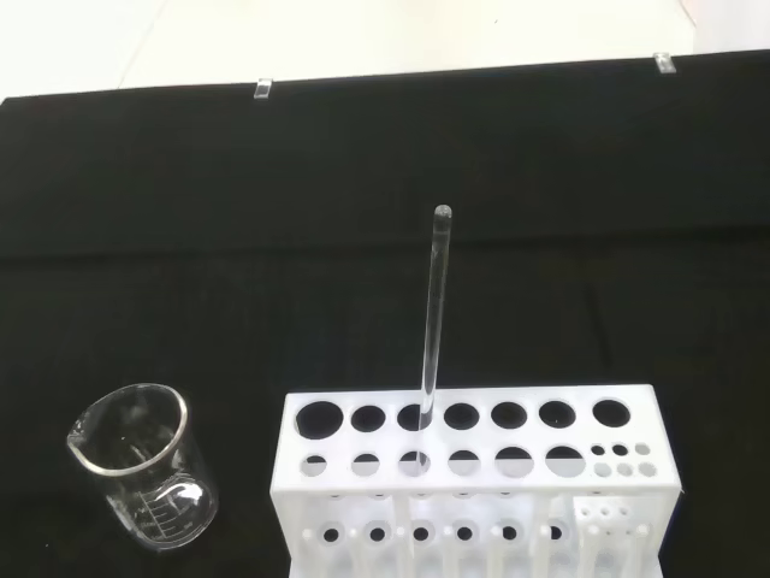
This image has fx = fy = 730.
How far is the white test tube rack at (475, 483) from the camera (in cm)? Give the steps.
Actual span: about 22.7 cm
Opposite edges: (271, 481), (680, 481)
Apparent span = 680 - 271 = 409 px
Distance from the camera = focal length * actual span / apparent span = 730 * 22.7 / 409 = 40.5 cm
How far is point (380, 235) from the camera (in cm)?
71.5
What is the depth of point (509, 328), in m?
0.614
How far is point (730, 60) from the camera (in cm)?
90.8
